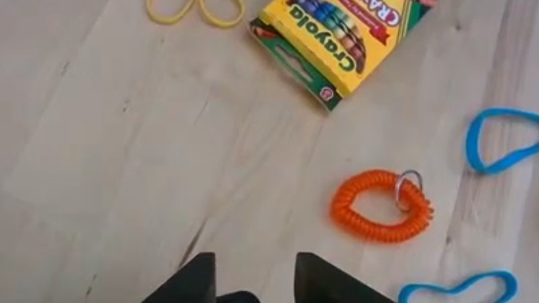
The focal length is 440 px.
Right now, the yellow-green crayon box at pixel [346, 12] is 212 mm from the gripper tips.
The orange coil is positioned to the gripper's right.
